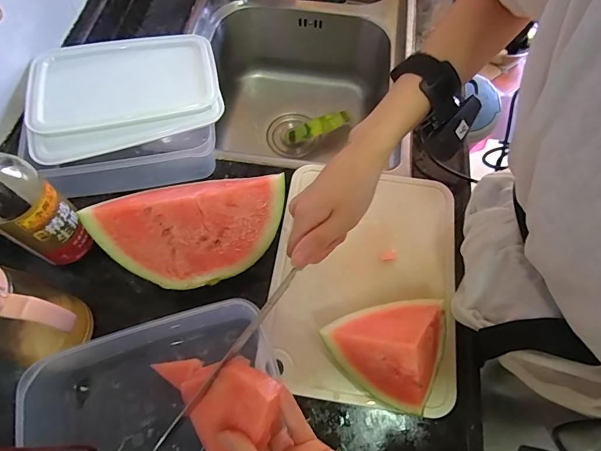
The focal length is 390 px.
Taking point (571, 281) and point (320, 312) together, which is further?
point (320, 312)

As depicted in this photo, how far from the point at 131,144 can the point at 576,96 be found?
0.44 meters

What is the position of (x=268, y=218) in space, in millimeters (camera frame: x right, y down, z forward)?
(-35, -7, 431)

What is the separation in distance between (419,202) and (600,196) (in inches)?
11.51

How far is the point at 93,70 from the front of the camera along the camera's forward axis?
0.52 m

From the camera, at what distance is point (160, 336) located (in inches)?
16.78

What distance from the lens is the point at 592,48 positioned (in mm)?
225

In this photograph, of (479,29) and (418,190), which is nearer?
(479,29)

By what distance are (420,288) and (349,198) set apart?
19.2cm

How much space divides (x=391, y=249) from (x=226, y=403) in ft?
0.93

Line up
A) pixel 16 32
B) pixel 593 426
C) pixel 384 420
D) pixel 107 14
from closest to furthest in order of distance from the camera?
pixel 593 426 < pixel 384 420 < pixel 16 32 < pixel 107 14

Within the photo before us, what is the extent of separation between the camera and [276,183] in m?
0.42

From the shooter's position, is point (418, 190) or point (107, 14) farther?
point (107, 14)

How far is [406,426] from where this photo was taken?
15.93 inches

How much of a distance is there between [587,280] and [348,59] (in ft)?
2.14

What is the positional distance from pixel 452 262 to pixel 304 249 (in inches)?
9.38

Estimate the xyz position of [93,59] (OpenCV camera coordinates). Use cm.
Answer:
(-28.0, -22.4, 52.6)

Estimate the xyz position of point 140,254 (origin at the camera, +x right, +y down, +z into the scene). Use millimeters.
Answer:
(-174, 31, 424)

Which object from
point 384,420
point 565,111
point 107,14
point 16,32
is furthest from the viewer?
point 107,14

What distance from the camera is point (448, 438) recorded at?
39.8 cm

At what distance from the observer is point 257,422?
10.98 inches

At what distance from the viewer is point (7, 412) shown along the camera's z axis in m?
0.41

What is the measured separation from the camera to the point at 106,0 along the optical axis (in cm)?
64.6
